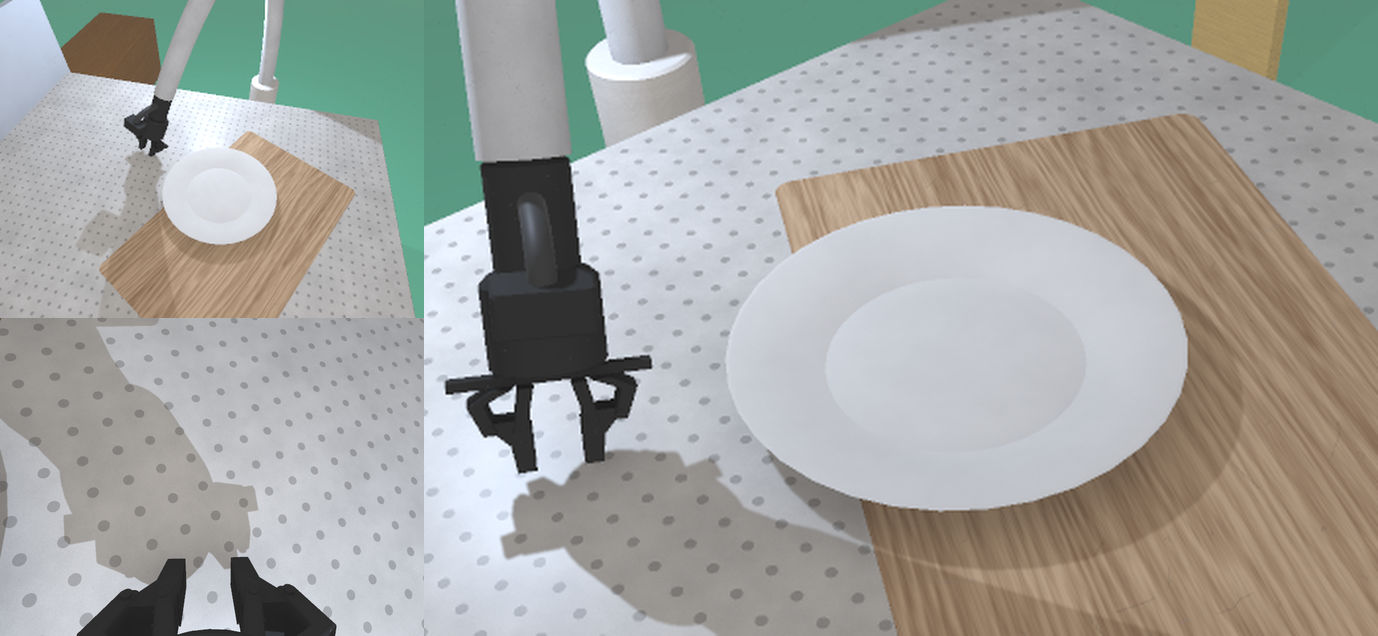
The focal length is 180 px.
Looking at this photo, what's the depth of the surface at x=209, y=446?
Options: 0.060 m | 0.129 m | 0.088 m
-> 0.129 m
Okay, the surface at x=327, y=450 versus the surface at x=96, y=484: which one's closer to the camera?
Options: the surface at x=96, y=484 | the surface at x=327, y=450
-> the surface at x=96, y=484
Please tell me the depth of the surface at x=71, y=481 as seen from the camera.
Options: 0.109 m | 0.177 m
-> 0.109 m
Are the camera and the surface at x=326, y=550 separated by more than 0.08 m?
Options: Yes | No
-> Yes
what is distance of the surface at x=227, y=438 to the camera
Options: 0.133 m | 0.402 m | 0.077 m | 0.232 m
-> 0.133 m
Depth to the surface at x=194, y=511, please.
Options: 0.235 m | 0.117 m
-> 0.117 m
